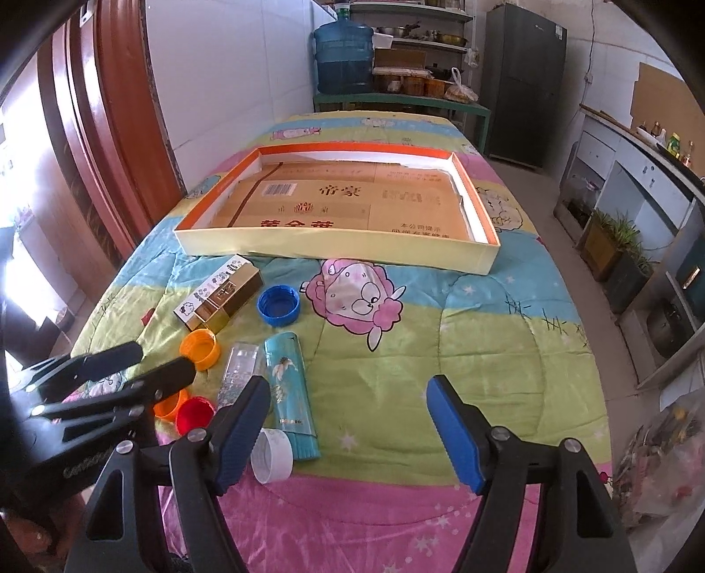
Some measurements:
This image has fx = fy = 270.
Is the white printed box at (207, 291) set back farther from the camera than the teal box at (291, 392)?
yes
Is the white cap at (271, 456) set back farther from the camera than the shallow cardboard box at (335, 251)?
no
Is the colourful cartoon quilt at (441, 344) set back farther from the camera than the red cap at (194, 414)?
yes
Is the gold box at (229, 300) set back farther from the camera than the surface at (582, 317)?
no
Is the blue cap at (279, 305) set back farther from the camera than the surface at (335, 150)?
no
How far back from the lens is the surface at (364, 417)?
about 14.7 cm
